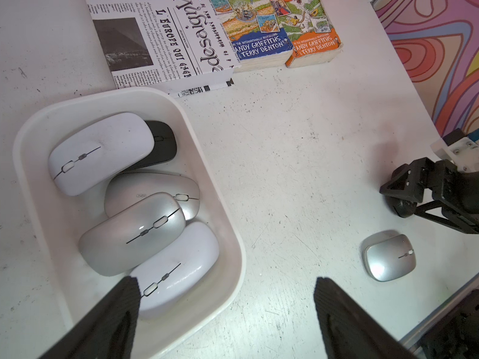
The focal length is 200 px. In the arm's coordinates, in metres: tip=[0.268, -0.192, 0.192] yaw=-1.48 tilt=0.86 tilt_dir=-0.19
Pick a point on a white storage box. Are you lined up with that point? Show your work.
White storage box: pixel (36, 143)
Where the gripper would land if it went straight down: (193, 267)
Gap right in the image ≈ -0.166 m
Gap up in the image ≈ 0.114 m
Image right, in the arm's axes = (cos(yaw), sin(yaw)) = (cos(-1.48), sin(-1.48)) = (0.091, -0.996)
Image up, in the arm's axes = (-sin(yaw), cos(yaw)) = (0.996, 0.091)
Move = gap right × image right + gap up × image up = -0.166 × (0.091, -0.996) + 0.114 × (0.996, 0.091) = (0.098, 0.176) m
Goal = tip + move = (0.268, -0.192) + (0.098, 0.176) = (0.366, -0.016) m
Length of the move = √(0.098² + 0.176²) = 0.201 m
Lined up (within 0.02 m)? 0.201 ≥ 0.02, so no
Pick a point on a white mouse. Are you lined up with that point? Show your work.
White mouse: pixel (167, 275)
Where the gripper would land if it went straight down: (193, 267)
Gap right in the image ≈ -0.028 m
Gap up in the image ≈ -0.008 m
Image right, in the arm's axes = (cos(yaw), sin(yaw)) = (cos(-1.48), sin(-1.48)) = (0.091, -0.996)
Image up, in the arm's axes = (-sin(yaw), cos(yaw)) = (0.996, 0.091)
Move = gap right × image right + gap up × image up = -0.028 × (0.091, -0.996) + (-0.008) × (0.996, 0.091) = (-0.011, 0.027) m
Goal = tip + move = (0.268, -0.192) + (-0.011, 0.027) = (0.257, -0.165) m
Length of the move = √((-0.011)² + 0.027²) = 0.029 m
Lined up (within 0.02 m)? 0.029 ≥ 0.02, so no
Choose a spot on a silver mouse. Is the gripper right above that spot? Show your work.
Silver mouse: pixel (388, 256)
Where the gripper would land if it went straight down: (193, 267)
Gap right in the image ≈ 0.314 m
Gap up in the image ≈ 0.008 m
Image right, in the arm's axes = (cos(yaw), sin(yaw)) = (cos(-1.48), sin(-1.48)) = (0.091, -0.996)
Image up, in the arm's axes = (-sin(yaw), cos(yaw)) = (0.996, 0.091)
Move = gap right × image right + gap up × image up = 0.314 × (0.091, -0.996) + 0.008 × (0.996, 0.091) = (0.037, -0.312) m
Goal = tip + move = (0.268, -0.192) + (0.037, -0.312) = (0.305, -0.504) m
Length of the move = √(0.037² + (-0.312)²) = 0.314 m
Lined up (within 0.02 m)? 0.314 ≥ 0.02, so no
